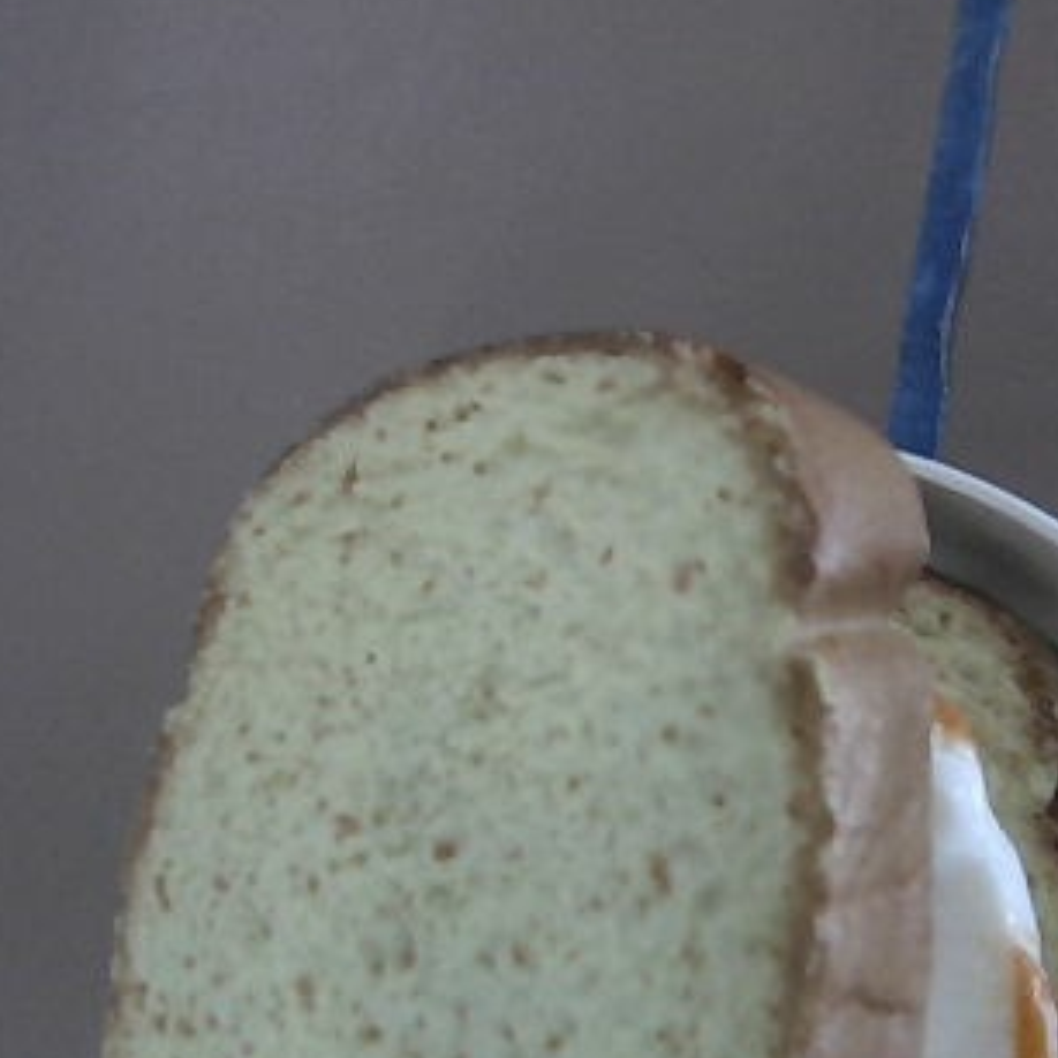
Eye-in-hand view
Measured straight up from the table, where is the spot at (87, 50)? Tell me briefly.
Its height is 0.0 inches.
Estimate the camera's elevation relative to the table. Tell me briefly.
The camera is at 10.0 inches.
